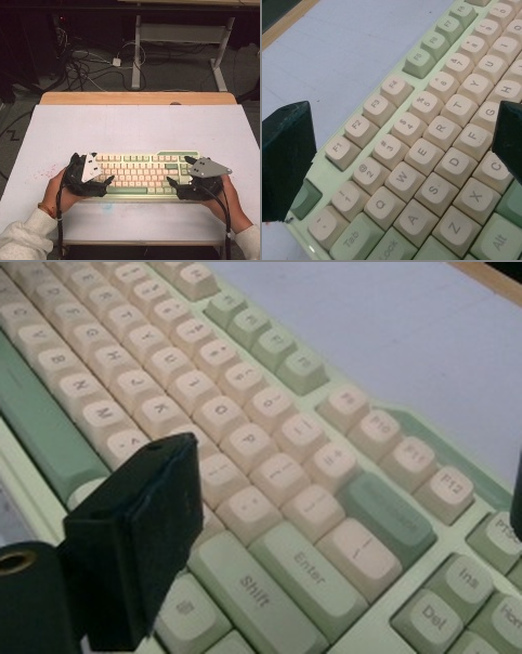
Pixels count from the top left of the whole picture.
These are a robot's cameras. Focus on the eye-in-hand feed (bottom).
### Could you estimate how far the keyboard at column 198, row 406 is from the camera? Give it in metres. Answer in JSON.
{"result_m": 0.188}

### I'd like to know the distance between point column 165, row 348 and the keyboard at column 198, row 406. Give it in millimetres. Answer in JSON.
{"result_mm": 37}

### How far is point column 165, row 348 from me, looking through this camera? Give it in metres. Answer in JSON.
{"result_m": 0.205}

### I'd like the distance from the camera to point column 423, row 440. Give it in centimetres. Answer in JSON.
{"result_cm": 18.4}

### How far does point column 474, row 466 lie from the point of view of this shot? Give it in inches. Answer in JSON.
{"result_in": 7.1}

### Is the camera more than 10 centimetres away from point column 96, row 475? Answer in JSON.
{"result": true}

